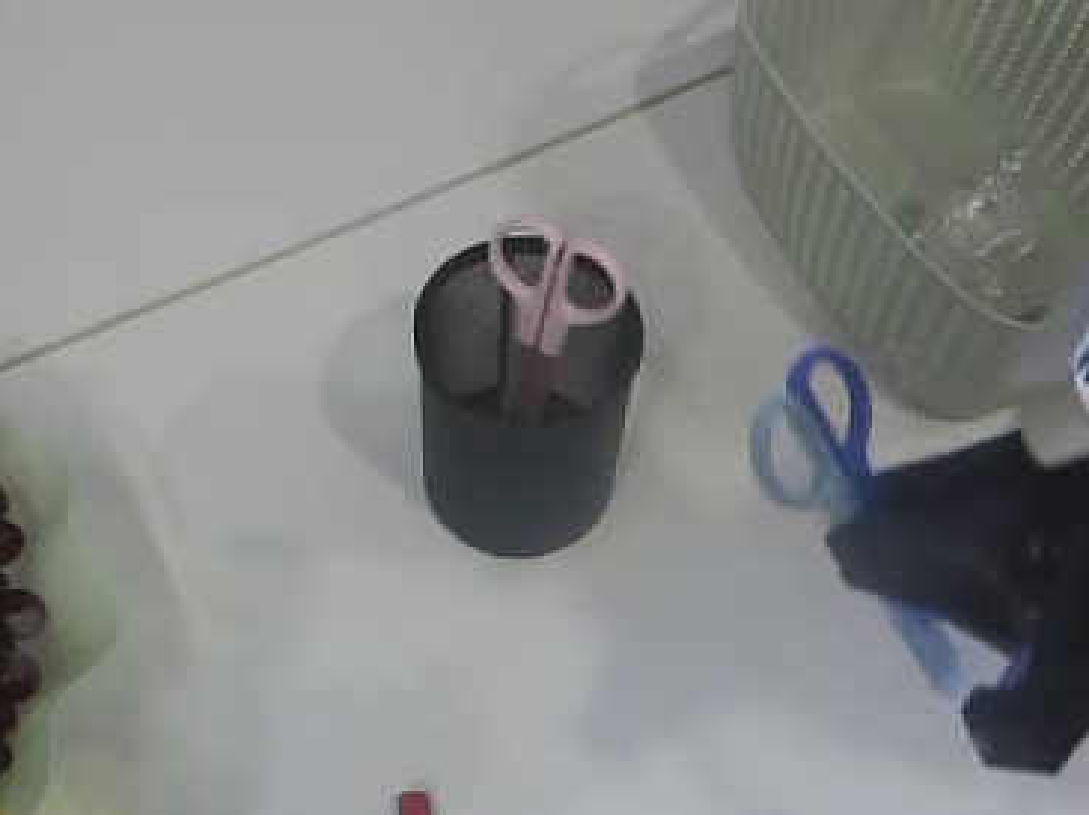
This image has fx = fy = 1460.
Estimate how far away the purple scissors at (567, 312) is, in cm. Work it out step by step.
True span ≈ 4.2 cm
Edges: (512, 318), (619, 307)
Span in the image = √((619 − 512)² + (318 − 307)²) = 108 px
Depth = focal length × true span / span in the image = 1460 × 4.2 / 108 = 56.8 cm
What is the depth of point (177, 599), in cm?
58.6
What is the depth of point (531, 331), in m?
0.555
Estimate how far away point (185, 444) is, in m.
0.615
